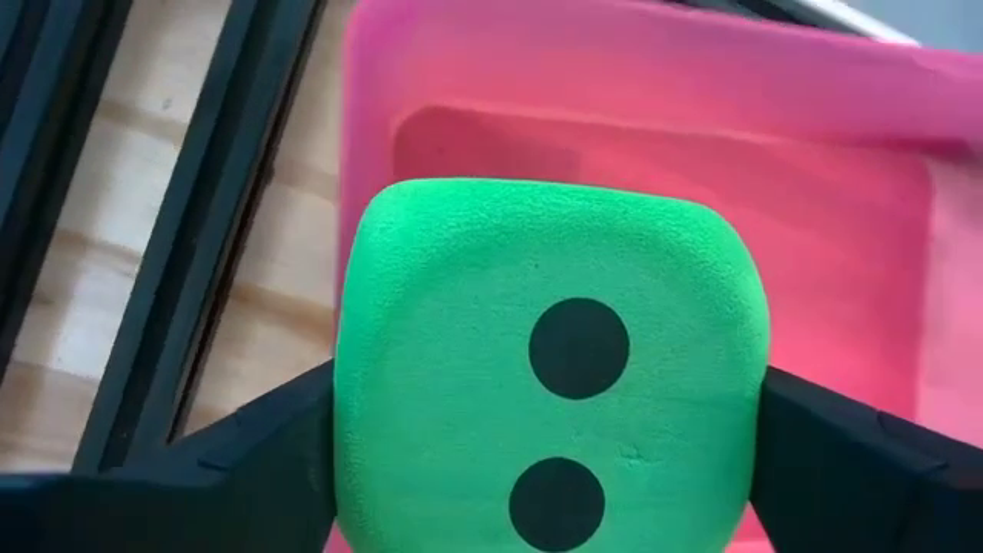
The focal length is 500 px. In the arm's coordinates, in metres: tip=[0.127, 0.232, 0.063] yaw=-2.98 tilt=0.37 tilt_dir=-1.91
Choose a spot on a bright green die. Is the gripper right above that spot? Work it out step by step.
Bright green die: at (553, 367)
Spot straight below the gripper: (541, 367)
Offset right in the picture ~ -0.005 m (measured in the arm's xy plane; from this camera angle, the point appears right of the landing spot)
Offset up in the picture ~ 0.005 m
Picture right, in the arm's axes = (cos(yaw), sin(yaw)) = (cos(-2.98), sin(-2.98)) = (-0.987, -0.161)
Picture up, in the arm's axes = (-sin(yaw), cos(yaw)) = (0.161, -0.987)
Move = offset right * picture right + offset up * picture up = -0.005 * (-0.987, -0.161) + 0.005 * (0.161, -0.987) = (0.006, -0.004) m
Target = tip + move = (0.127, 0.232) + (0.006, -0.004) = (0.133, 0.228) m
Length of the move = sqrt(0.006**2 + (-0.004)**2) = 0.007 m
Lined up (within 0.02 m)? 0.007 < 0.02, so yes
